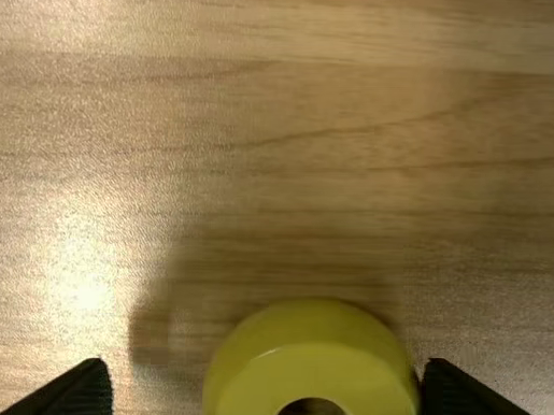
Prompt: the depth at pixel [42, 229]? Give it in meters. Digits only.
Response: 0.096

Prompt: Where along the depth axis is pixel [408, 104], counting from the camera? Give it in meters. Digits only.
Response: 0.091

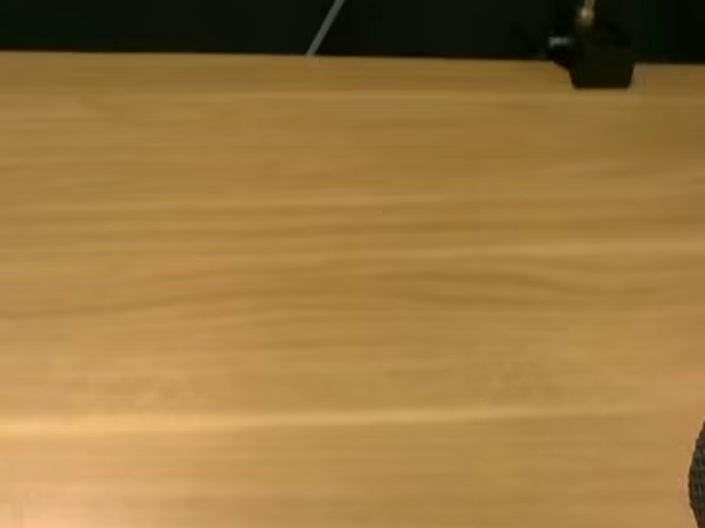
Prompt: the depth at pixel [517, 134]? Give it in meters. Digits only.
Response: 0.519

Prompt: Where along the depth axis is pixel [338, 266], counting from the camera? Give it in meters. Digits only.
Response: 0.398

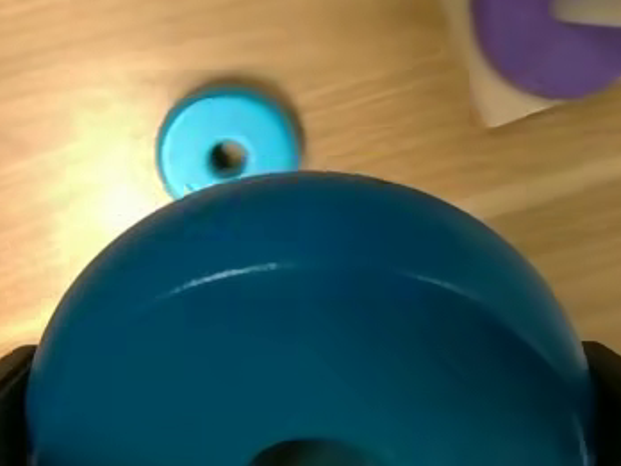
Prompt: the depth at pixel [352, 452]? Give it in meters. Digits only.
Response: 0.084

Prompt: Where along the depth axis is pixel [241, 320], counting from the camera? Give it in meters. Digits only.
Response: 0.072

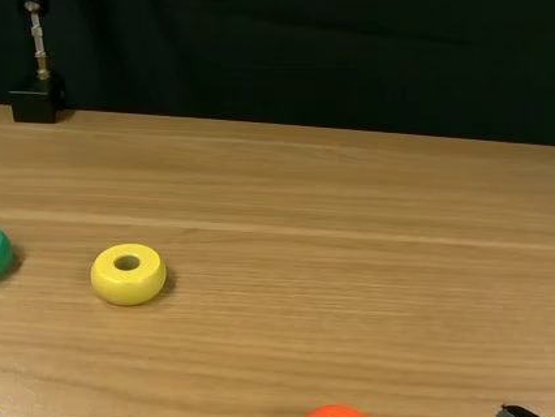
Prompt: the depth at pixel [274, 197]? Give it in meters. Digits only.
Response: 0.465

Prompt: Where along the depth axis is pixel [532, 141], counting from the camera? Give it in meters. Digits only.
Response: 0.710

